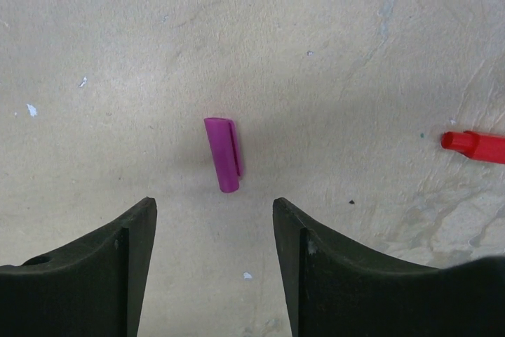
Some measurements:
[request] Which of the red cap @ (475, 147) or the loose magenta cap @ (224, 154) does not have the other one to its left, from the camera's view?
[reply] the loose magenta cap
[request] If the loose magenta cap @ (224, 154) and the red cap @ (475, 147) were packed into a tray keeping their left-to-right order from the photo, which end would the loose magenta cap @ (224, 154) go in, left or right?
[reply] left
